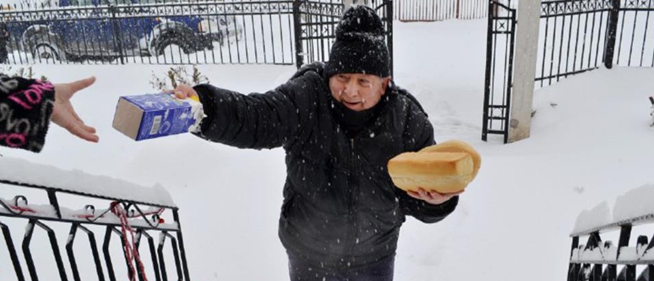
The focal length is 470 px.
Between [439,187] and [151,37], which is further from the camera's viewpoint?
[151,37]

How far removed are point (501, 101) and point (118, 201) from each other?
6894 millimetres

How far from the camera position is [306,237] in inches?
84.7

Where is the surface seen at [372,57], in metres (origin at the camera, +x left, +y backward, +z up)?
(-0.19, -1.95, 0.35)

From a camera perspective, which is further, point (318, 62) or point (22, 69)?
point (22, 69)

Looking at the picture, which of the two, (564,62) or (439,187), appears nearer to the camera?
(439,187)

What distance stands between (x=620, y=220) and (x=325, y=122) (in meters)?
1.12

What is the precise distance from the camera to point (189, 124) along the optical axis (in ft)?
5.00

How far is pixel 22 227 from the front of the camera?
402 cm

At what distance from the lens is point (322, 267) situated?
2.18 metres

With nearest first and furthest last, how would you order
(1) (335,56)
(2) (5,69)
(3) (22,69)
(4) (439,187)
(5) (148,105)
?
(5) (148,105)
(4) (439,187)
(1) (335,56)
(3) (22,69)
(2) (5,69)

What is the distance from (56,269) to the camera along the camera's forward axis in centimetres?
363

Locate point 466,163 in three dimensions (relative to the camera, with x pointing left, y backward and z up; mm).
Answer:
(-472, -1571, -79)

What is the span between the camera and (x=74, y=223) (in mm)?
1914

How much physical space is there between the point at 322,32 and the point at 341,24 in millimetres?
5722

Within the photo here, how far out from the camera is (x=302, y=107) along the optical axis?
76.4 inches

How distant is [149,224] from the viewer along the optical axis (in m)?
2.31

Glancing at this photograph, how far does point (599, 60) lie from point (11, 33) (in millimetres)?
13933

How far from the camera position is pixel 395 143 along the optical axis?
2.01 meters

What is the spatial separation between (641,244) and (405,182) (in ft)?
2.43

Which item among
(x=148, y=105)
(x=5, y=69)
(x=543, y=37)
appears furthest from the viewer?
(x=543, y=37)

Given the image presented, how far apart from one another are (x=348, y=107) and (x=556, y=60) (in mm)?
10837

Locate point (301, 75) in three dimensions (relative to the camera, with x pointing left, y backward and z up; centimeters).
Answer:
(11, -208, 29)
